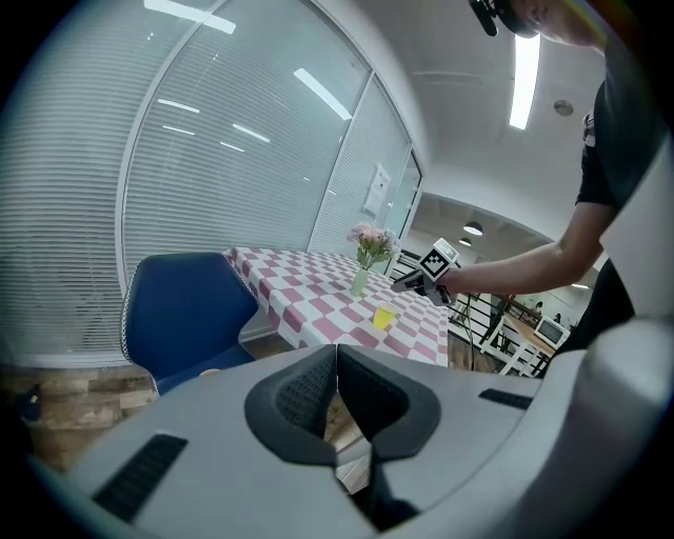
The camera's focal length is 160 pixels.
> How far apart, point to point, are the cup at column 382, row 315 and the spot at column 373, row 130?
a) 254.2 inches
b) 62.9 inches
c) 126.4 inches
b
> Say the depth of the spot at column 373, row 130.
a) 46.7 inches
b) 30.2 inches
a
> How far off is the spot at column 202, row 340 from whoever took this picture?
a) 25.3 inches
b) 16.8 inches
b
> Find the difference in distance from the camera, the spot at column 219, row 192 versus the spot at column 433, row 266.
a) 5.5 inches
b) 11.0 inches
b
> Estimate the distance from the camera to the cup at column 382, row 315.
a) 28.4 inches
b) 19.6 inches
b
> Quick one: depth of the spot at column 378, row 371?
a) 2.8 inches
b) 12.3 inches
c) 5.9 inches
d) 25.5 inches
a
